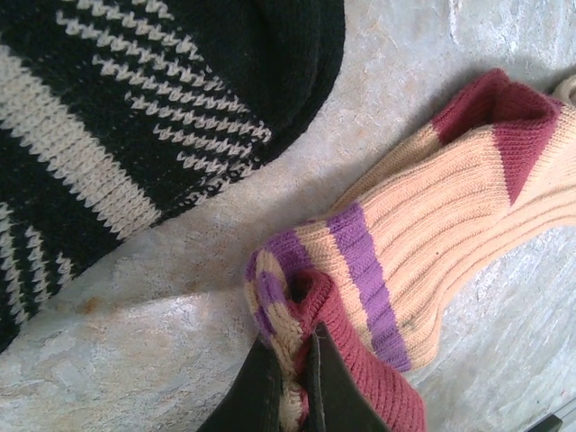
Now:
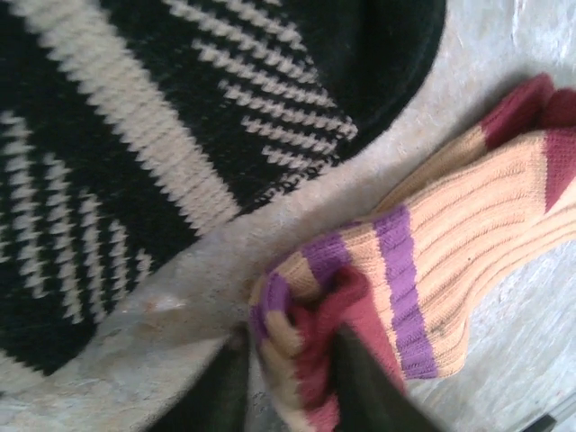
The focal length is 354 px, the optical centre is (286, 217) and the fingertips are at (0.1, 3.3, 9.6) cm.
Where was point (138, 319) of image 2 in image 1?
[78, 321]
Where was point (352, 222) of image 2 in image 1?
[306, 220]
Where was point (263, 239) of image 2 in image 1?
[201, 242]
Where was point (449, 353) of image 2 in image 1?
[421, 345]
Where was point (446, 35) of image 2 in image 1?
[376, 37]
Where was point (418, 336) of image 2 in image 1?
[391, 332]
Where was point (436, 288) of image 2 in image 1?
[405, 284]
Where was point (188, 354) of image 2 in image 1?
[135, 354]
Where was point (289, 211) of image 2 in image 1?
[226, 213]
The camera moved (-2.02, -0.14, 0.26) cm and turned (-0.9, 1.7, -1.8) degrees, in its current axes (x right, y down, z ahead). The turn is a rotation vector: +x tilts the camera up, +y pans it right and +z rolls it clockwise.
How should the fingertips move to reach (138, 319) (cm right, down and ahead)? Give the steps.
Match in image 1: (78, 321)
Lens distortion: small
With the camera's turn undone = (78, 321) rotated by (0.9, -1.7, 1.8) degrees = (61, 310)
Disparity in x = 61 - 138 = -77 px
Pixels from centre = 61 - 286 = -225 px
Depth = (focal length * move right - pixels from centre * move ahead) / disparity = (354 * (-2.02) - (-225) * 0.26) / (-77) = (-715.08 - (-58.5)) / (-77) = -656.58 / (-77) = 8.5 cm
Right of the camera = (x - centre x) * depth / focal length = (138 - 286) * 8.5 / 354 = -3.6 cm
Down from the camera = (y - centre y) * depth / focal length = (319 - 217) * 8.5 / 354 = 2.4 cm
From the fingertips = (right, down, depth) - fingertips = (-3.6, 2.4, 8.5) - (0.1, 3.3, 9.6) = (-3.7, -0.9, -1.1) cm
If I closed now, would that point be between the fingertips? maybe
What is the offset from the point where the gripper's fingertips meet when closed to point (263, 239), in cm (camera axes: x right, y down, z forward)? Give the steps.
Match in image 1: (201, 242)
Lens distortion: small
With the camera's turn undone = (201, 242) rotated by (0.9, -1.7, 1.8) degrees = (189, 234)
Disparity in x = 189 - 263 = -74 px
Pixels from centre = 189 - 286 = -97 px
Depth = (focal length * move right - pixels from centre * move ahead) / disparity = (354 * (-2.02) - (-97) * 0.26) / (-74) = (-715.08 - (-25.22)) / (-74) = -689.86 / (-74) = 9.3 cm
Right of the camera = (x - centre x) * depth / focal length = (263 - 286) * 9.3 / 354 = -0.6 cm
Down from the camera = (y - centre y) * depth / focal length = (239 - 217) * 9.3 / 354 = 0.6 cm
From the fingertips = (right, down, depth) - fingertips = (-0.6, 0.6, 9.3) - (0.1, 3.3, 9.6) = (-0.7, -2.7, -0.3) cm
If I closed now, would that point be between the fingertips? no
